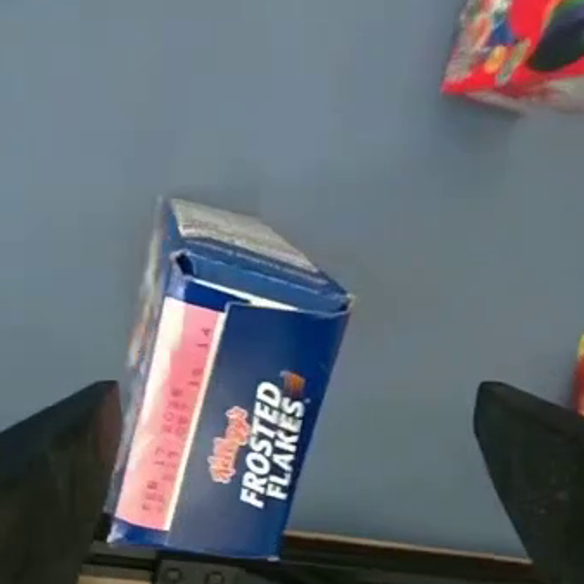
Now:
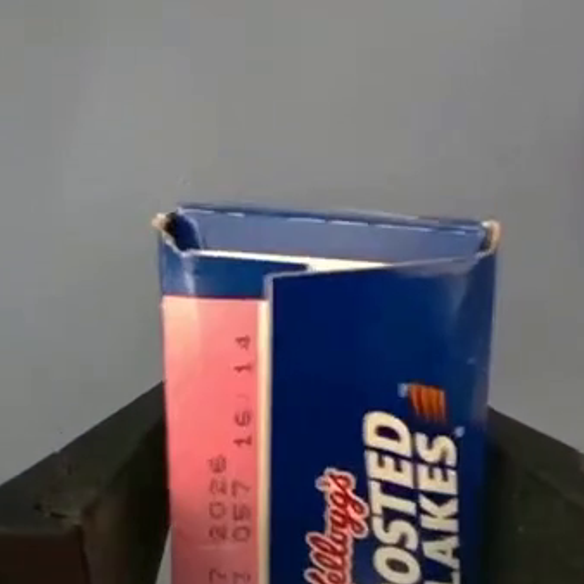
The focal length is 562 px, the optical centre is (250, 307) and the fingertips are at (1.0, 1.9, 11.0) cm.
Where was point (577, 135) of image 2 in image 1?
[409, 94]
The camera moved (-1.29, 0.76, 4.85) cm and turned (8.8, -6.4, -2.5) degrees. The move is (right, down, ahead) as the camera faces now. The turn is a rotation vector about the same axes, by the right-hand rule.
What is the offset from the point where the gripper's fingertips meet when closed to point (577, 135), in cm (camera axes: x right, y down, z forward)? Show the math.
Match in image 1: (409, 94)
Lens distortion: small
With the camera's turn undone = (409, 94) rotated by (-8.8, 6.4, 2.5) degrees = (478, 190)
Shift in x = 478 - 577 = -99 px
Pixels from centre = 478 - 250 = 228 px
Depth = (focal length · move right - pixels from centre · move ahead) / shift = (562 · (-1.29) - 228 · 4.85) / (-99) = (-724.98 - 1105.8) / (-99) = -1830.78 / (-99) = 18.5 cm
Right of the camera ≈ 10.9 cm
Down from the camera ≈ -5.8 cm
From the fingertips = (right, down, depth) - fingertips = (10.9, -5.8, 18.5) - (1.0, 1.9, 11.0) = (9.9, -7.7, 7.5) cm
Is that point where the fingertips would close? no
